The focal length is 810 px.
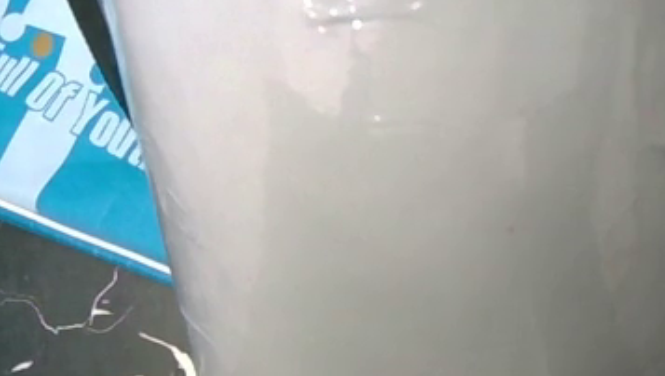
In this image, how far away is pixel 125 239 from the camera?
1.105 ft

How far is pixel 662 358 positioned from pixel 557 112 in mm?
29

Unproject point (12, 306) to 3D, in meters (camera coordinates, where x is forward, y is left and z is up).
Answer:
(0.370, 0.134, -0.052)

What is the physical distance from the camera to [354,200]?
0.219 ft

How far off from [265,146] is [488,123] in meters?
0.018

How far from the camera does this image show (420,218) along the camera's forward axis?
66 mm

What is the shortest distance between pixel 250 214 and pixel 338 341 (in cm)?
1.3

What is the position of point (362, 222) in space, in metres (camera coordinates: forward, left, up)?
(0.067, -0.003, -0.003)

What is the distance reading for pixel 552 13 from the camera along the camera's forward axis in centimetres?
6.3

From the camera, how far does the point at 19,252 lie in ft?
1.231

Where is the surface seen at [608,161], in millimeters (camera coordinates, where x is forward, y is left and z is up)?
(67, -23, 2)

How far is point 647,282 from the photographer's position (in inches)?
2.80

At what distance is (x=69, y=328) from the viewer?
0.357 m

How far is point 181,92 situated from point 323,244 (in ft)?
0.058

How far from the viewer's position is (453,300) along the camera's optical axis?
2.65 inches

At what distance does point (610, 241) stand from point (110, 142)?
309 mm

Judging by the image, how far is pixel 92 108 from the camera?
0.364 meters
